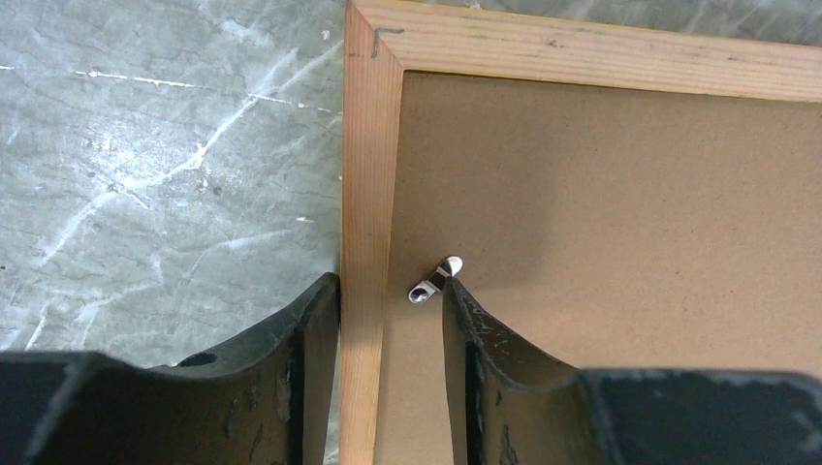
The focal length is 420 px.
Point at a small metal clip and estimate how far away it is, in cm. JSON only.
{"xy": [449, 266], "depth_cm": 14.8}
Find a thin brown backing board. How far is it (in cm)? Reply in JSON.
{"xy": [620, 202], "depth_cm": 14.7}
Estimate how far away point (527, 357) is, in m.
0.077
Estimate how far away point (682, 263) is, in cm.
16.3
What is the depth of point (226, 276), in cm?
14.9
